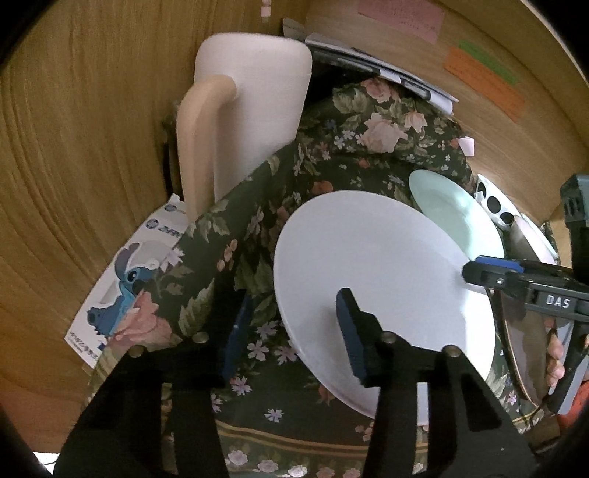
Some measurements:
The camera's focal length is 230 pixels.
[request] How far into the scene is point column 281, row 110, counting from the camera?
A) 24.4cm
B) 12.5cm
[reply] B
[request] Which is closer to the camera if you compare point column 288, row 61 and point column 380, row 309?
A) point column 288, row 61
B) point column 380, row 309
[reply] A
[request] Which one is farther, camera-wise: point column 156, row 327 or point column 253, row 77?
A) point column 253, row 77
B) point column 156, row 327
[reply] A
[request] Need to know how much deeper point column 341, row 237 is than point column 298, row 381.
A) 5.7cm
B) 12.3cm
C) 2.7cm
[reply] A
